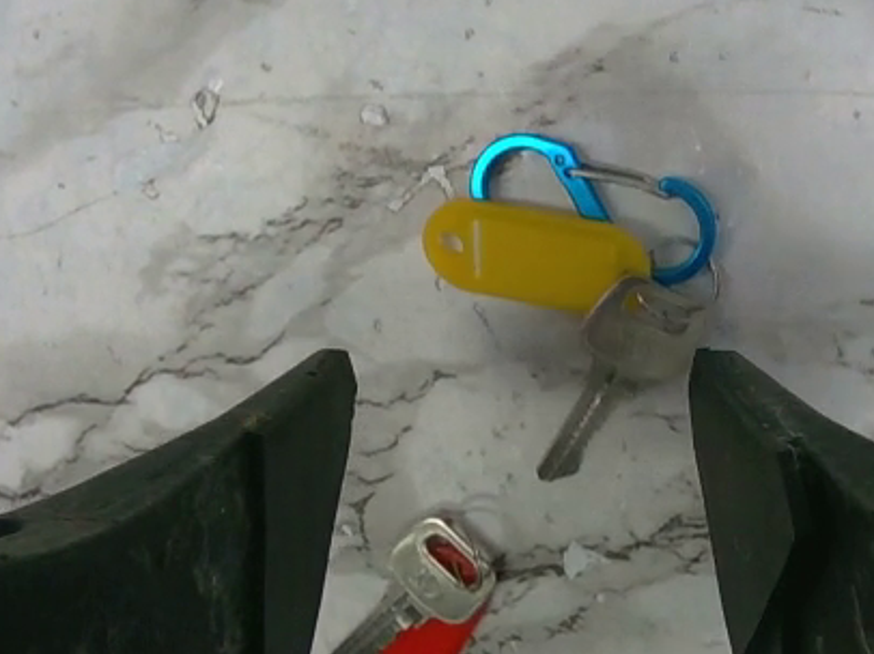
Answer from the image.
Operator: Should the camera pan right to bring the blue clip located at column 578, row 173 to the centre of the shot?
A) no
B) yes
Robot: B)
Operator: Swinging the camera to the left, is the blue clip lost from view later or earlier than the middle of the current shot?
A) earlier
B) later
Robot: A)
